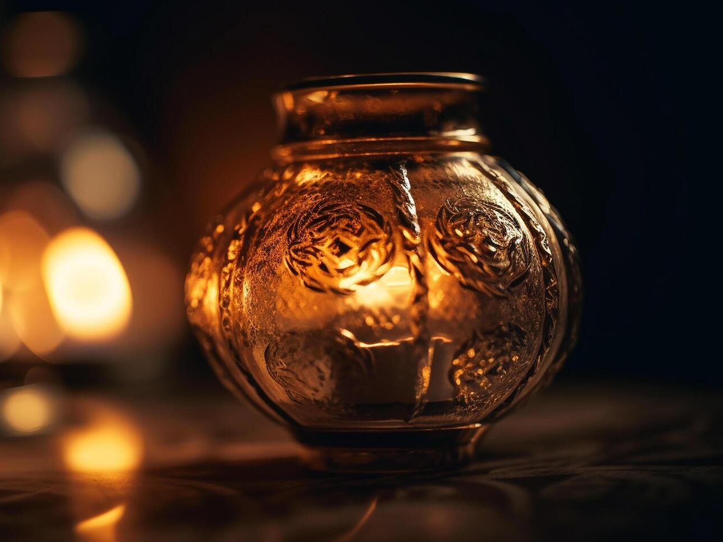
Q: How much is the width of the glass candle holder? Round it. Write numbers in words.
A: Ten centimetres
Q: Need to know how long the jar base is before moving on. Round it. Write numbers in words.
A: Four centimetres
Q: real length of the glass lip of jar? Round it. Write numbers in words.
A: Five centimetres
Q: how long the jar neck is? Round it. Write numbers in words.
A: Five centimetres
